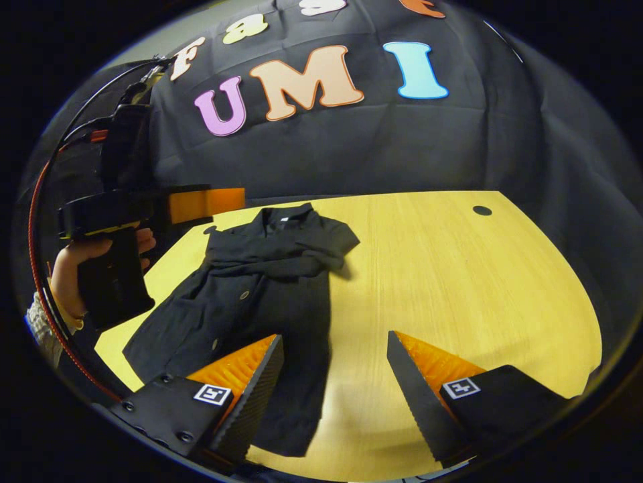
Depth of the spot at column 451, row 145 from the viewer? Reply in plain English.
The distance between the lens and the spot at column 451, row 145 is 559 millimetres.
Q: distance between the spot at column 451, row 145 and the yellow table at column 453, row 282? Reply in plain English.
distance from the spot at column 451, row 145 to the yellow table at column 453, row 282 is roughly 540 millimetres
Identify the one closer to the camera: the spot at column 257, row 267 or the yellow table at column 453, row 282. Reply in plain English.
Of the two, the spot at column 257, row 267 and the yellow table at column 453, row 282, the one nearest the camera is the yellow table at column 453, row 282.
